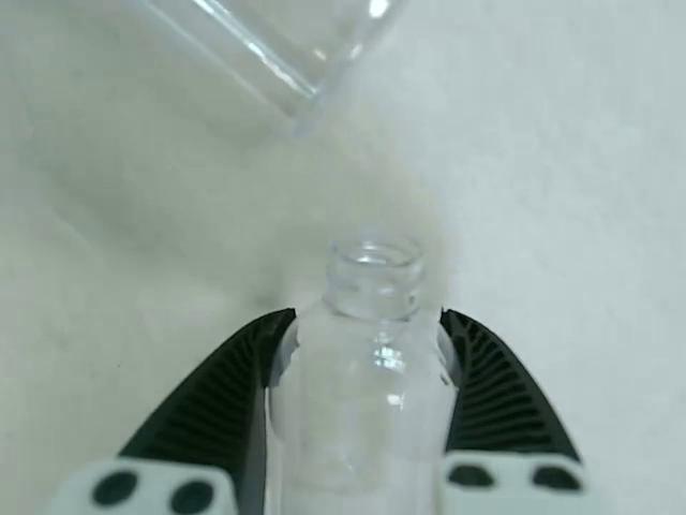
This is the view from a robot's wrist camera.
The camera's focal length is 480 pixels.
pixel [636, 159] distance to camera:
0.110 m
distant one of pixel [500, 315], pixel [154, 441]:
Pixel [500, 315]
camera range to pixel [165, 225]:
0.118 m
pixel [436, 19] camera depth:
0.099 m
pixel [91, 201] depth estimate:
0.116 m
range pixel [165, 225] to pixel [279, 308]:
0.035 m
